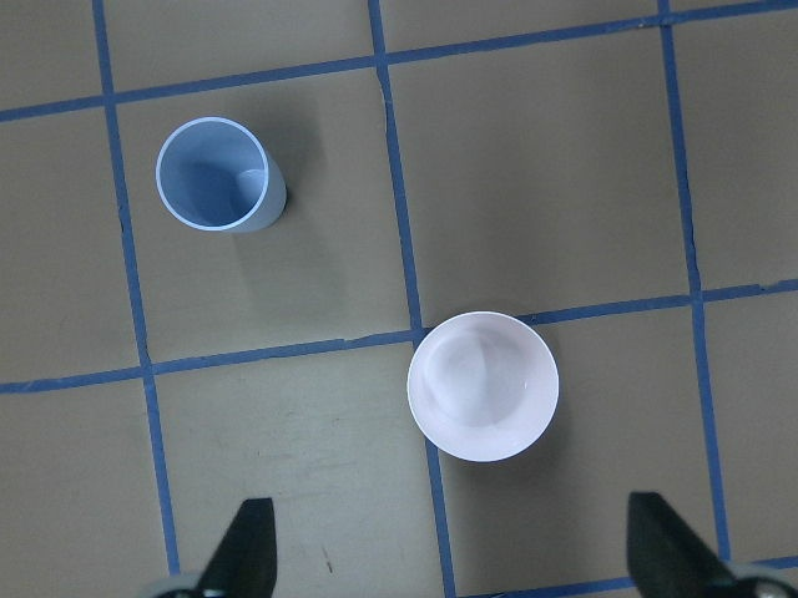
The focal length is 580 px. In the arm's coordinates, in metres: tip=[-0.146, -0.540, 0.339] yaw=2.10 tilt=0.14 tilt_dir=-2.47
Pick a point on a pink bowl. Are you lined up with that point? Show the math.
Pink bowl: pixel (483, 388)
Where the gripper would land: (428, 376)
Offset right in the picture ≈ 0.047 m
Offset up in the picture ≈ -0.011 m
Picture right, in the arm's axes = (cos(yaw), sin(yaw)) = (cos(2.10), sin(2.10)) = (-0.505, 0.863)
Picture up, in the arm's axes = (-sin(yaw), cos(yaw)) = (-0.863, -0.505)
Move = offset right · picture right + offset up · picture up = 0.047 · (-0.505, 0.863) + (-0.011) · (-0.863, -0.505) = (-0.014, 0.046) m
Target = tip + move = (-0.146, -0.540) + (-0.014, 0.046) = (-0.160, -0.494) m
Length of the move = √((-0.014)² + 0.046²) = 0.048 m
Lined up (within 0.02 m)? 0.048 ≥ 0.02, so no
